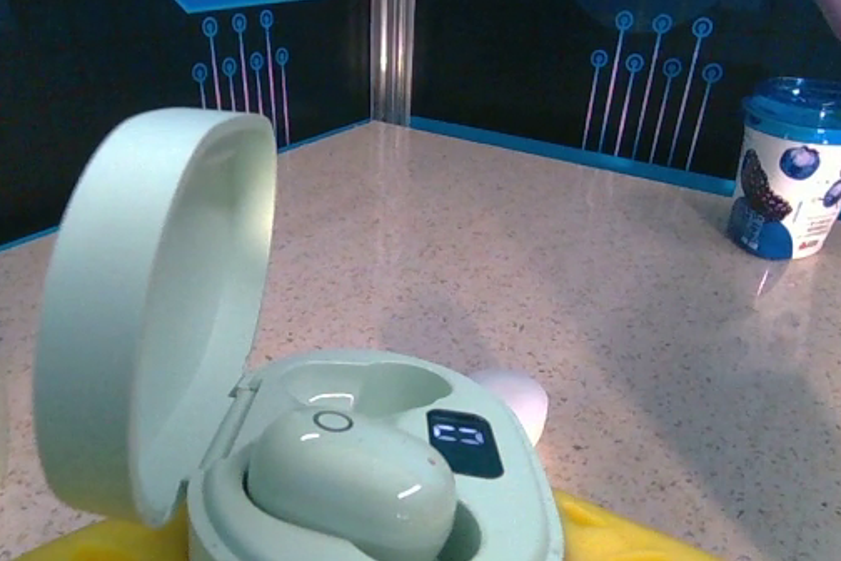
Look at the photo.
Where should a highlight box go to cover the charging case at <152, 408>, right or left?
Left
Swinging the camera right or left would put the charging case at <152, 408> farther from the centre of view. Which is it?
Right
